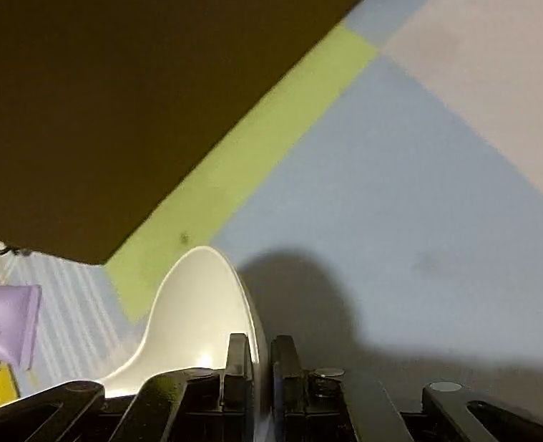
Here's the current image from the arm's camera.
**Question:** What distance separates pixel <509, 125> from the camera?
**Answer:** 0.169 metres

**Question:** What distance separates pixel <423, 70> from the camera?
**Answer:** 0.192 metres

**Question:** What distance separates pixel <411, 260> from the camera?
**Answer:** 0.178 metres

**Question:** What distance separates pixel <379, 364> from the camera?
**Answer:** 0.174 metres

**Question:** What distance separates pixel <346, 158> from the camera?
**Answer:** 0.201 metres

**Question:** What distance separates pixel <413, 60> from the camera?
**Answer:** 0.195 metres

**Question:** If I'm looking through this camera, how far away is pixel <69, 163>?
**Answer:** 0.199 metres

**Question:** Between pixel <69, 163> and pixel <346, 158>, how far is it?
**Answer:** 0.107 metres

